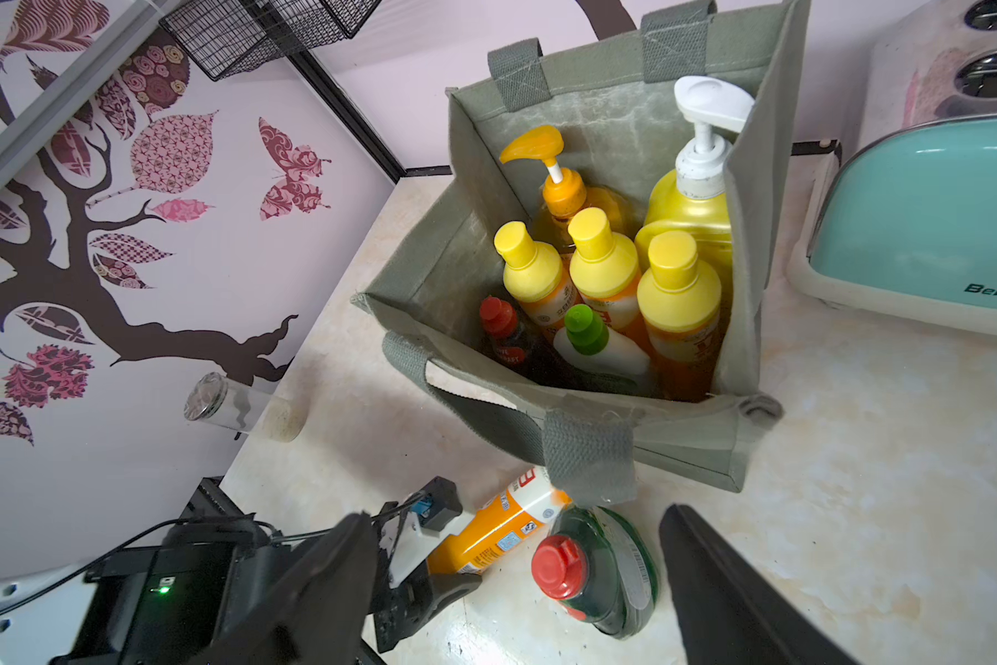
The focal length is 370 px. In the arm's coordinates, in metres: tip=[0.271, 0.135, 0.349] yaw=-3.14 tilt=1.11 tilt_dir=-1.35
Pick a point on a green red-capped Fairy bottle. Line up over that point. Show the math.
Green red-capped Fairy bottle: pixel (599, 569)
Spot straight below the gripper: (666, 580)
Gap right in the image ≈ -0.025 m
Gap up in the image ≈ 0.001 m
Image right, in the arm's axes = (cos(yaw), sin(yaw)) = (cos(-3.14), sin(-3.14)) = (-1.000, -0.002)
Image up, in the arm's axes = (-sin(yaw), cos(yaw)) = (0.002, -1.000)
Move = gap right · image right + gap up · image up = -0.025 · (-1.000, -0.002) + 0.001 · (0.002, -1.000) = (0.025, -0.001) m
Goal = tip + move = (0.271, 0.135) + (0.025, -0.001) = (0.296, 0.134) m
Length of the move = √(0.025² + (-0.001)²) = 0.025 m
Lined up to begin with (within 0.02 m)? 0.025 ≥ 0.02, so no
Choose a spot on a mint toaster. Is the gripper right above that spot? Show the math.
Mint toaster: pixel (943, 230)
Spot straight below the gripper: (666, 580)
Gap right in the image ≈ 0.252 m
Gap up in the image ≈ 0.199 m
Image right, in the arm's axes = (cos(yaw), sin(yaw)) = (cos(-3.14), sin(-3.14)) = (-1.000, -0.002)
Image up, in the arm's axes = (-sin(yaw), cos(yaw)) = (0.002, -1.000)
Move = gap right · image right + gap up · image up = 0.252 · (-1.000, -0.002) + 0.199 · (0.002, -1.000) = (-0.252, -0.200) m
Goal = tip + move = (0.271, 0.135) + (-0.252, -0.200) = (0.019, -0.065) m
Length of the move = √((-0.252)² + (-0.200)²) = 0.322 m
Lined up (within 0.02 m)? 0.322 ≥ 0.02, so no
